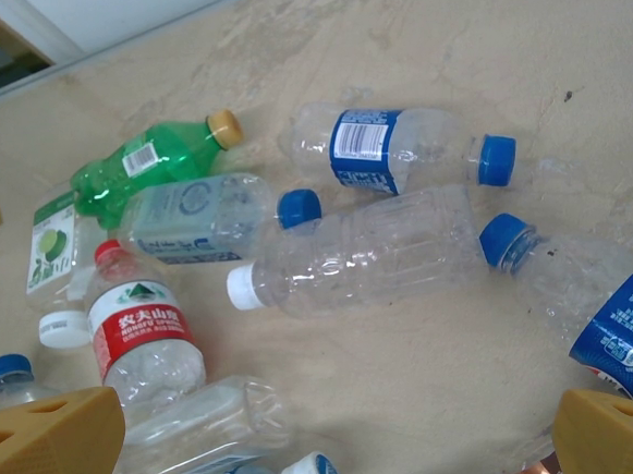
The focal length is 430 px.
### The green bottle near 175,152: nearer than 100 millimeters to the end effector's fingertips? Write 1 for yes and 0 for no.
0

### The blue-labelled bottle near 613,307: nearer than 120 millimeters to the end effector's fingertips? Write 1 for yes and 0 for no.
0

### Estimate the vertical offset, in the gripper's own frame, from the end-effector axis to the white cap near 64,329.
140 millimeters down

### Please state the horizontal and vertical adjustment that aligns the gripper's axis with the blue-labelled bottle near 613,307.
120 millimeters right, 32 millimeters down

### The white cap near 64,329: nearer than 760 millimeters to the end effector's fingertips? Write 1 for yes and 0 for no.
1

